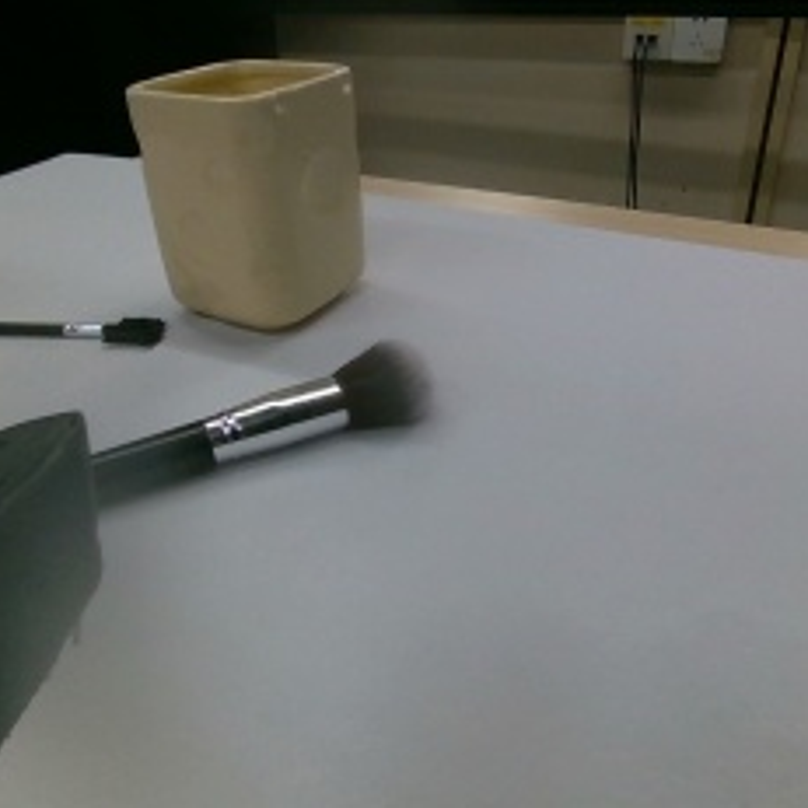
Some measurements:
Give me the width of the cup near <243, 124>, please.
(1) 97 mm
(2) 49 mm
(3) 25 mm
Answer: (1)
Find the depth of the thin brush near <376, 390>.
(1) 405 mm
(2) 283 mm
Answer: (2)
